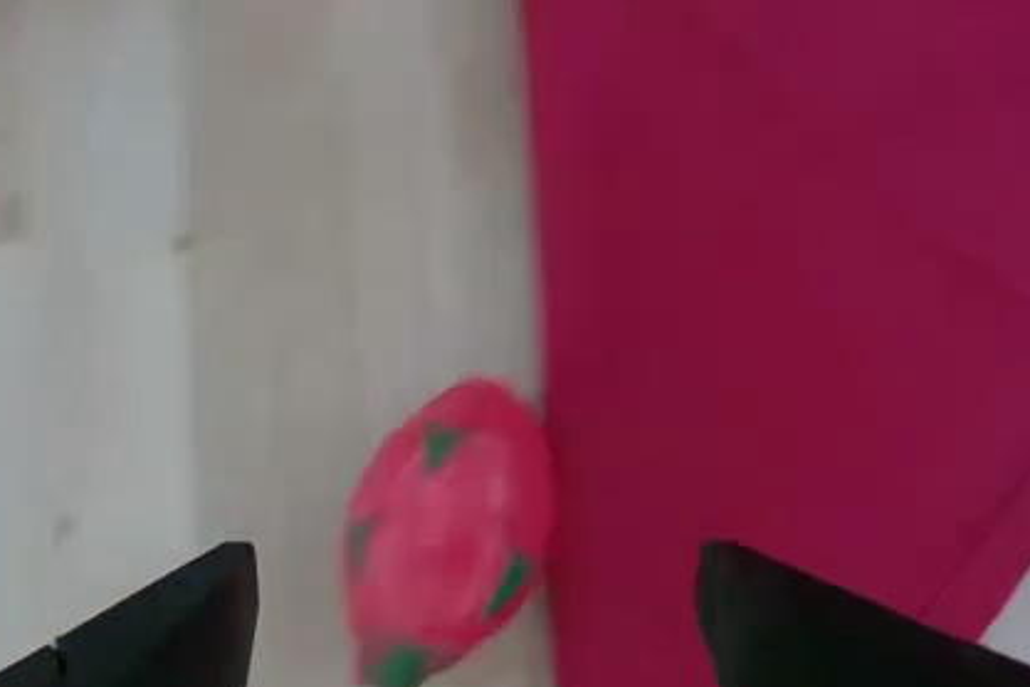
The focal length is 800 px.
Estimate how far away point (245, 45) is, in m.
0.225
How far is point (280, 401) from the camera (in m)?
0.216
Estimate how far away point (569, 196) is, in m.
0.209
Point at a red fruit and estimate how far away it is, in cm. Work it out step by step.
Position in the image: (448, 507)
Edge pixels: (349, 608), (545, 449)
Span in pixels = sqrt((545 - 349)^2 + (608 - 449)^2) = 252 px
Physical span ≈ 5.6 cm
Depth = focal length * physical span / span in pixels = 800 * 5.6 / 252 = 17.8 cm
